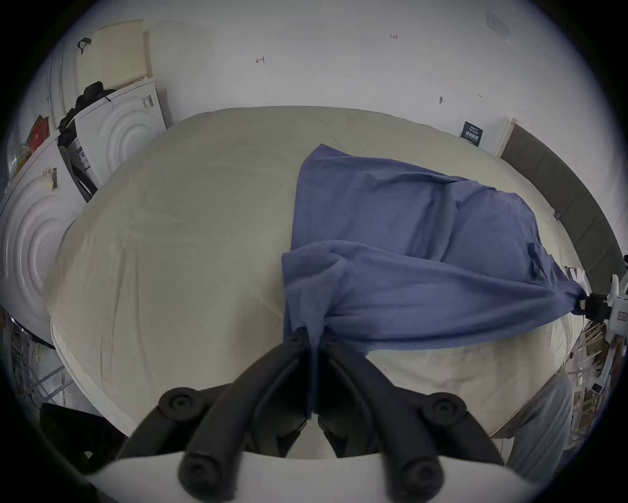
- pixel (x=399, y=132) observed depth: 51 centimeters
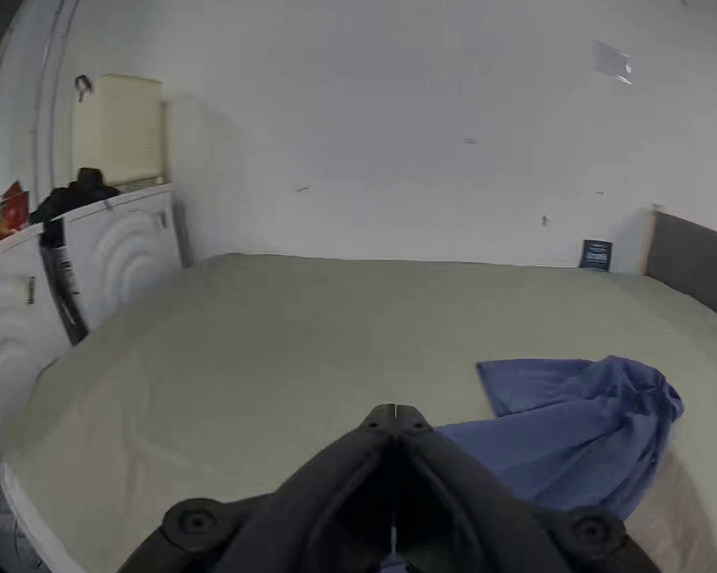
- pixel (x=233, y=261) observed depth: 110 centimeters
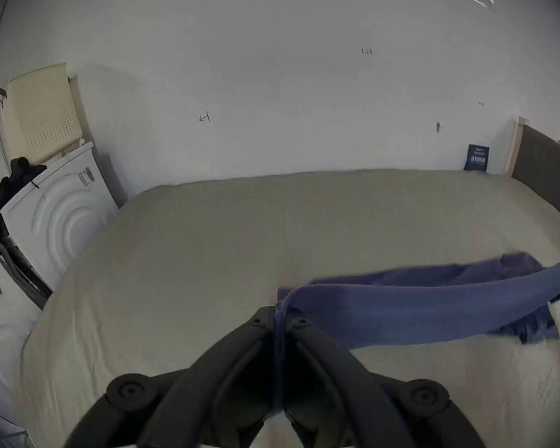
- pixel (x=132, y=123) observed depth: 71 centimeters
